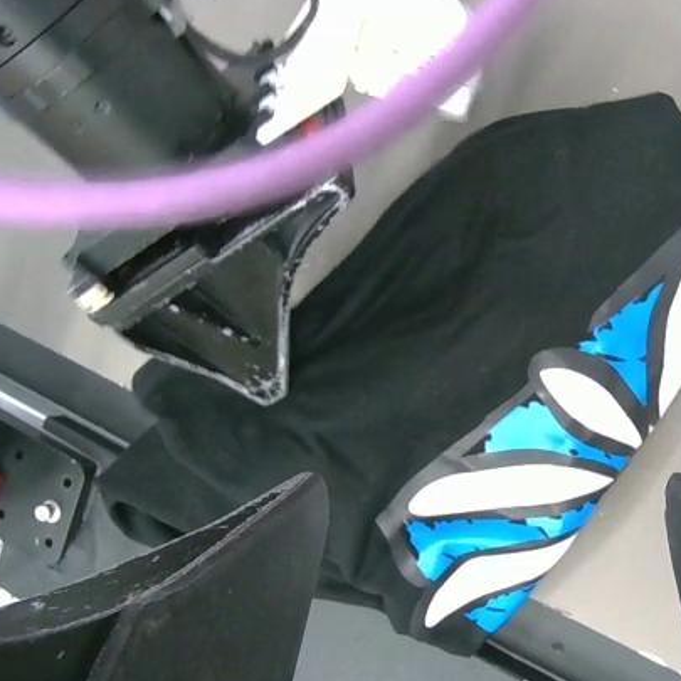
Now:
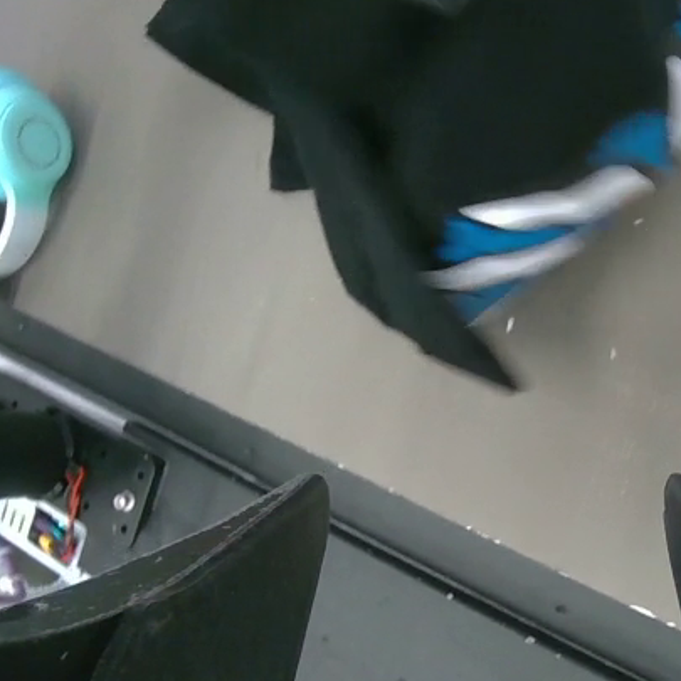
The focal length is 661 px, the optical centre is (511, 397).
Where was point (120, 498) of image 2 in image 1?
[42, 508]
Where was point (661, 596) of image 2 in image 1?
[673, 640]
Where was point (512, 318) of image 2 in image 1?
hidden
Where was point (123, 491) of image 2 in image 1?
[46, 500]
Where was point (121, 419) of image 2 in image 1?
[41, 414]
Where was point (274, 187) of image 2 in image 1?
hidden
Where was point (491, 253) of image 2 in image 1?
moved
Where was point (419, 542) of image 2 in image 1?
hidden
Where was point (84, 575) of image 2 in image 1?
[1, 591]
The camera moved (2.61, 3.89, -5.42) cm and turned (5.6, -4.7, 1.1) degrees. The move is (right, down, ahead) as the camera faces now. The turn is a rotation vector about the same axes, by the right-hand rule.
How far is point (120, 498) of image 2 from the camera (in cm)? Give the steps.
In image 1: (42, 508)
Lens distortion: too large to triangulate
Depth ≈ 45.7 cm
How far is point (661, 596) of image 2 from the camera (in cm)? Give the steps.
In image 1: (673, 640)
Lens distortion: small
With the camera's turn undone = (673, 640) rotated by (-5.6, 4.7, -1.1) degrees = (746, 720)
Shift in y = 720 - 596 = 124 px
Pixels from centre = 720 - 397 = 323 px
Depth = (focal length × move down - pixels from centre × move ahead) / shift = (661 × 3.89 - 323 × (-5.42)) / 124 = (2571.29 - (-1750.66)) / 124 = 4321.95 / 124 = 34.9 cm
